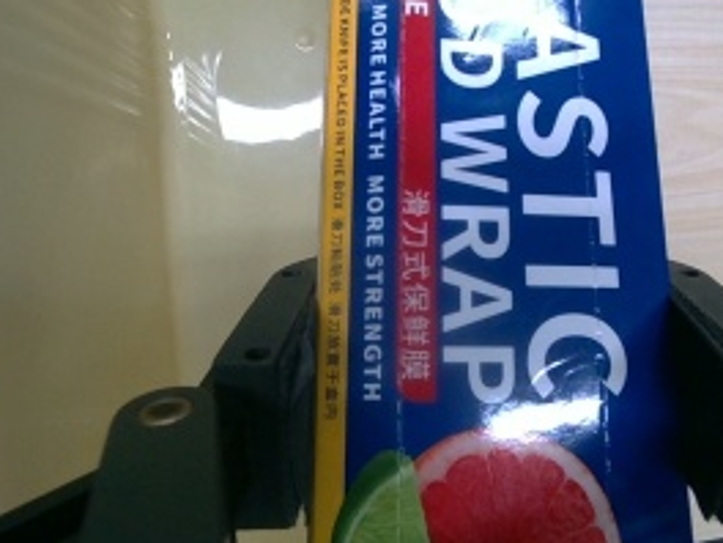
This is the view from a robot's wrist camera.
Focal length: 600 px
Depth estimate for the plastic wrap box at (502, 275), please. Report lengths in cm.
8.5 cm.
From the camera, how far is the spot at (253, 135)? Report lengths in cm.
28.8 cm.
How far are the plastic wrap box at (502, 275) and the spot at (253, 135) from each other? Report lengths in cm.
22.5 cm.
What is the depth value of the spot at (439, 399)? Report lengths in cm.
8.0 cm.
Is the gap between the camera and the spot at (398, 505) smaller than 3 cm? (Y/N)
N.
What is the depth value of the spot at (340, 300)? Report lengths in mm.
85 mm.
